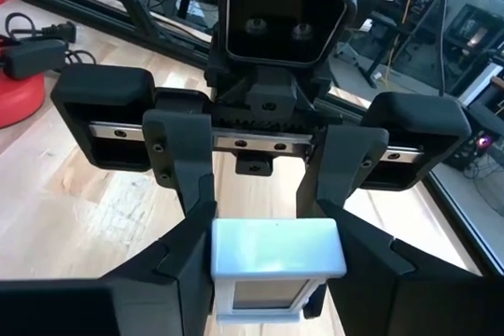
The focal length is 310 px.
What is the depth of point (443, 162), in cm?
287.7
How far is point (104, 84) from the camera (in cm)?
12.7
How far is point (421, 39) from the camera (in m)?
3.800
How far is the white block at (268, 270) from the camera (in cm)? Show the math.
Actual size ≈ 3.5 cm
Edges: (211, 270), (345, 270)
Size in pixels = 345 − 211 = 134 px
Distance from the camera = focal length × actual size / size in pixels = 310 × 3.5 / 134 = 8.1 cm
